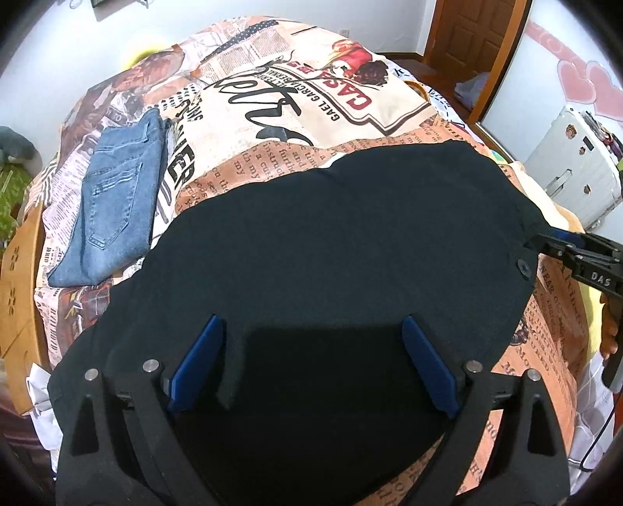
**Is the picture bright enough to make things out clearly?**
Yes, the scene is brightly lit and most things look clear, though the gripper casts a dark shadow on the black fabric.

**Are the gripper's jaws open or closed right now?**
They're open.

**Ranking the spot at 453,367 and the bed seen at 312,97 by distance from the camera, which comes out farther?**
bed seen at 312,97

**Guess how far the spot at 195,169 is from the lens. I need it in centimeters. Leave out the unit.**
21.4

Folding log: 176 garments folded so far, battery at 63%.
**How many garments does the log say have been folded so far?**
The log says 176 garments have been folded so far.

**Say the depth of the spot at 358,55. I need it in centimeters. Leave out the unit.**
32.5

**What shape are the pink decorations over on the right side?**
They are heart-shaped.

